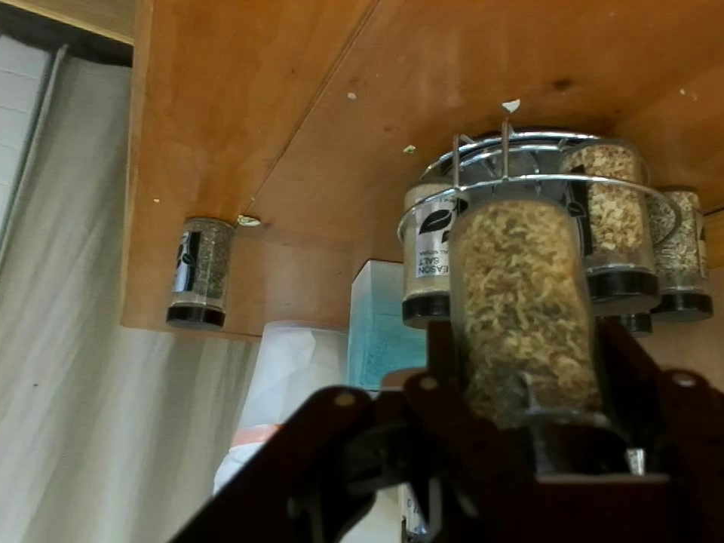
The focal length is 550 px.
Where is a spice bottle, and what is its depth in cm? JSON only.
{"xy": [194, 311], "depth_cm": 45.2}
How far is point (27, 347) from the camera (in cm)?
131.6
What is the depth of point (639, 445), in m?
0.135
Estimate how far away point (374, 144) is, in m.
0.346
